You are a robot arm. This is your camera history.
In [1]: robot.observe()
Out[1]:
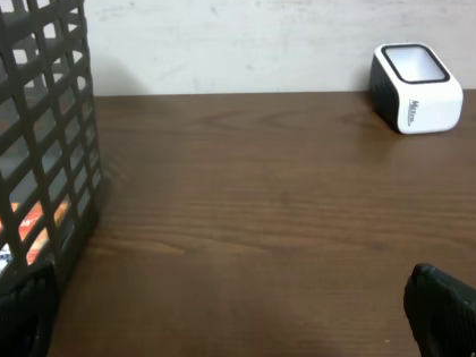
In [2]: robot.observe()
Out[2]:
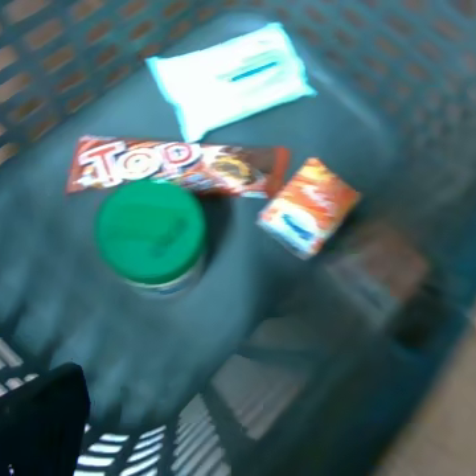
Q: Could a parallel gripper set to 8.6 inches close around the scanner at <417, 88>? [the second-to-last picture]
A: yes
